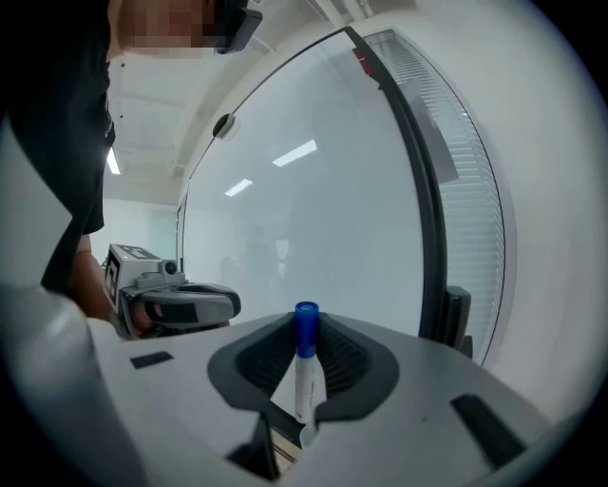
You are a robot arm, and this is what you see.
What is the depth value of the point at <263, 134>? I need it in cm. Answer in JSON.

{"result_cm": 26.1}

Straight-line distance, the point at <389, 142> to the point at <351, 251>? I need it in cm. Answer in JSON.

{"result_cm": 12.6}

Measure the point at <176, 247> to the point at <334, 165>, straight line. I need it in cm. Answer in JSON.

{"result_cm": 519.4}

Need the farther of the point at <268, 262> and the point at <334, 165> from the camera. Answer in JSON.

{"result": "point at <268, 262>"}

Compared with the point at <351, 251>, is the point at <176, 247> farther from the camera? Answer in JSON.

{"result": true}

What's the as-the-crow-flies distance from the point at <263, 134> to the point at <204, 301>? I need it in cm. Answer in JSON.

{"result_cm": 32.5}

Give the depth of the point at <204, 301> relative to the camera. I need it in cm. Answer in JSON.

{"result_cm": 10.6}

